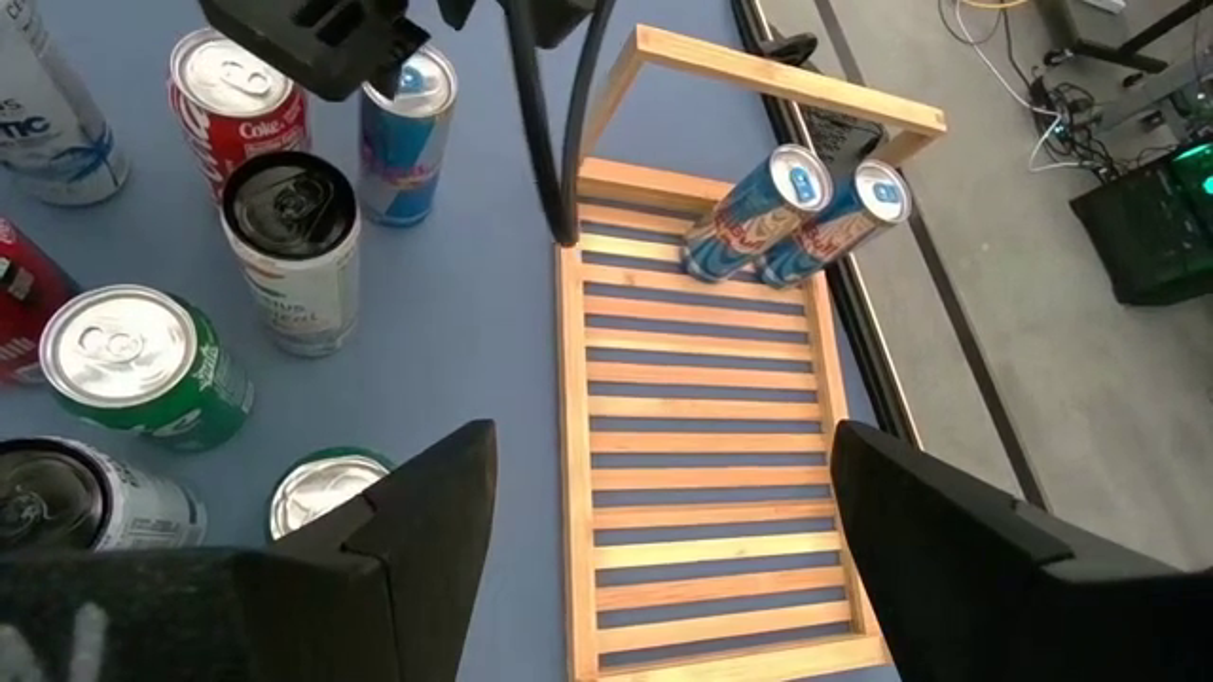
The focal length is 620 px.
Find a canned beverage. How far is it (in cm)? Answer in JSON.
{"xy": [144, 377], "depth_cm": 25.5}
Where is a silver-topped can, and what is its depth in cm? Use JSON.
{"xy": [406, 122], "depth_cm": 33.7}
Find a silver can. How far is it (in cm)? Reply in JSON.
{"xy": [334, 472], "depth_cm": 27.2}
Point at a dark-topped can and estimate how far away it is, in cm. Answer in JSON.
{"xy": [82, 502], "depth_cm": 21.2}
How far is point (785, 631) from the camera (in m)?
0.46
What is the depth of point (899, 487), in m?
0.08
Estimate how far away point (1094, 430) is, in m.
1.90
